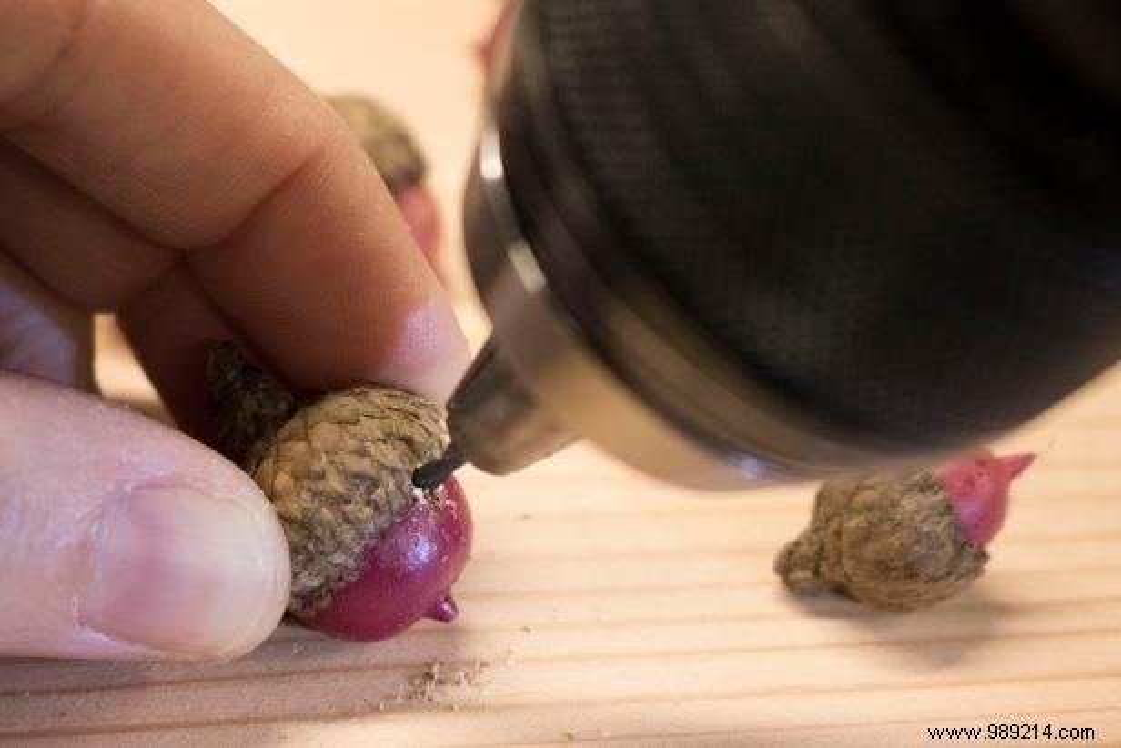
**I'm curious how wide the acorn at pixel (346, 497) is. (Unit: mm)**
approximately 14 mm

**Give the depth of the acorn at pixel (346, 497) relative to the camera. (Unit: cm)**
approximately 12.7 cm

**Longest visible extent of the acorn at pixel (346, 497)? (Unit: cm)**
approximately 2.5 cm

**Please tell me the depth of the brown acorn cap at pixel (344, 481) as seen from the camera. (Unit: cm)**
approximately 12.7 cm

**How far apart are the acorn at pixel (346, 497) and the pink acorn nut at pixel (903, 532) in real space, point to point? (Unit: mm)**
approximately 44 mm

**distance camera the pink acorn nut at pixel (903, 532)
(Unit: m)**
approximately 0.140 m

